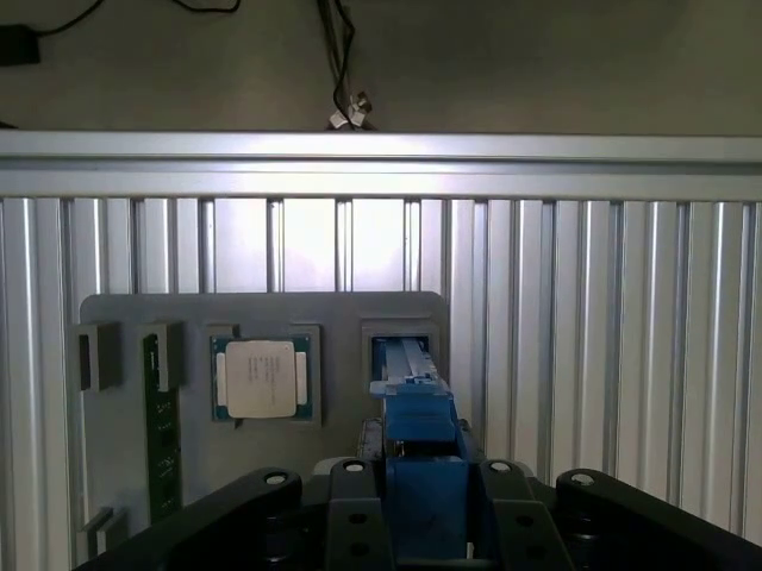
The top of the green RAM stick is 25 millimetres above the table.
